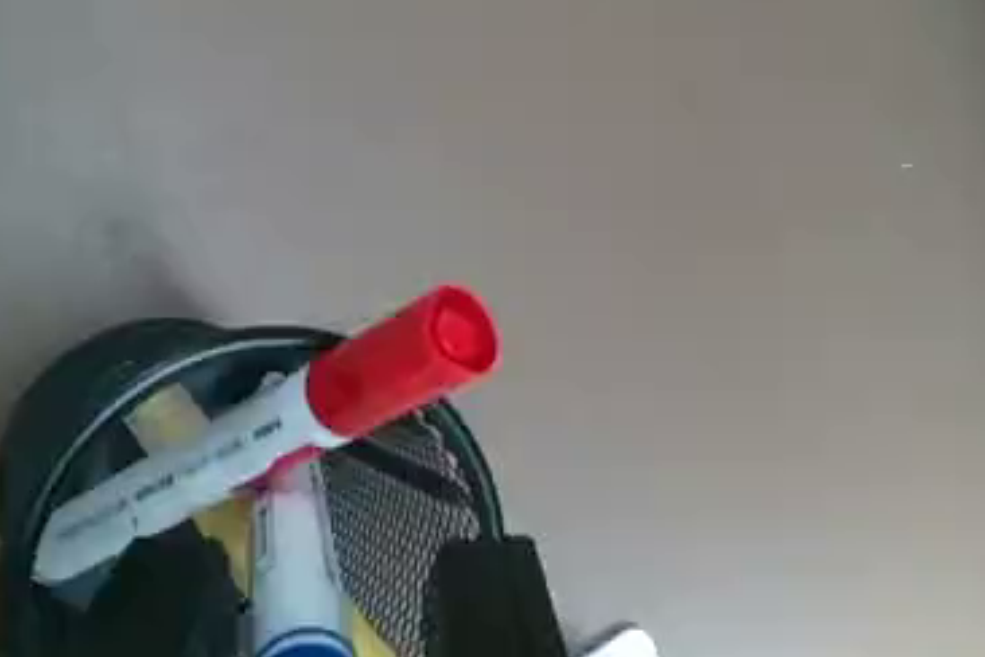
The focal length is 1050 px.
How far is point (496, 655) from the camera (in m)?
0.111
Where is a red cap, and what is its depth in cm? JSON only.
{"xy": [429, 348], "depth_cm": 15.2}
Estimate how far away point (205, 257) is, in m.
0.269
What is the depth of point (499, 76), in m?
0.305
